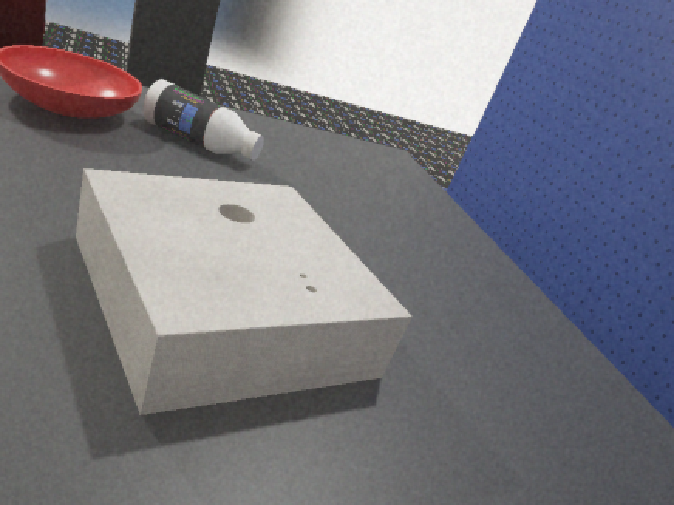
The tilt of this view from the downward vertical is 64 deg.
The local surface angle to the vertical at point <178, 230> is 90 deg.
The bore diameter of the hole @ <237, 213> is 29 millimeters.
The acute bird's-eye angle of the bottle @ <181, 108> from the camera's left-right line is 20 deg.
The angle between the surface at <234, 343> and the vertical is 0 deg.
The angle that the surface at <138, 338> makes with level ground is 90 deg.
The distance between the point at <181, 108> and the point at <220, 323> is 422 millimeters.
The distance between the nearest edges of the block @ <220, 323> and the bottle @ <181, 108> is 159 millimeters.
